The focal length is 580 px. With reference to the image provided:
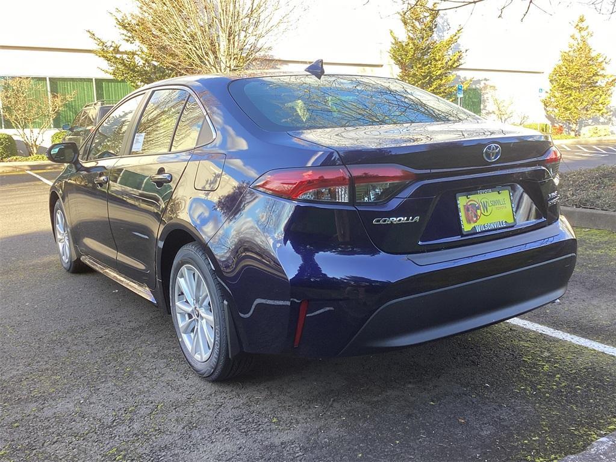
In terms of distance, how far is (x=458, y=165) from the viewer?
2554 millimetres

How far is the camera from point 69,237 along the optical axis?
16.4ft

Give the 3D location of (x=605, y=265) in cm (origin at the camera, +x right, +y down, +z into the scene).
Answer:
(251, 29, 492)

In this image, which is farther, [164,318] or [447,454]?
[164,318]

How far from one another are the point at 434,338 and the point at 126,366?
1755 mm

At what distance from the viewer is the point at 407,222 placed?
245 centimetres

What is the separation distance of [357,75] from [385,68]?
24.0 meters

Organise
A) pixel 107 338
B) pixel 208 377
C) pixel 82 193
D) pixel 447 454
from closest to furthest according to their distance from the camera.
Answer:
pixel 447 454
pixel 208 377
pixel 107 338
pixel 82 193

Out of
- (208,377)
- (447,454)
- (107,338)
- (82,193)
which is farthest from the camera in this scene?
(82,193)

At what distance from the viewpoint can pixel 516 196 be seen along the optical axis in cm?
279

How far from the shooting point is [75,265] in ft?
16.9

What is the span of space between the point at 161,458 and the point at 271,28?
53.9 feet

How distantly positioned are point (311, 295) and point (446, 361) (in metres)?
1.18

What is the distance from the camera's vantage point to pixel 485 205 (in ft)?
8.76

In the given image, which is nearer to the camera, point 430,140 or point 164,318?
point 430,140

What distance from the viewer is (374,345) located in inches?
97.0

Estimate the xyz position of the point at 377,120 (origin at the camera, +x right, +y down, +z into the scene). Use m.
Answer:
(0.36, -0.58, 3.04)

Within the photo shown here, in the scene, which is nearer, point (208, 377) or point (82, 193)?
point (208, 377)

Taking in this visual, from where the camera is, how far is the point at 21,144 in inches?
783

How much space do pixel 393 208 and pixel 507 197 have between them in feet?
2.23

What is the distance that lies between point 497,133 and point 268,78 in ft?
4.54

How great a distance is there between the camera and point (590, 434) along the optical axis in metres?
2.40

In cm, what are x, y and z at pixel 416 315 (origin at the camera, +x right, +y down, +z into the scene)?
(46, 36, 247)
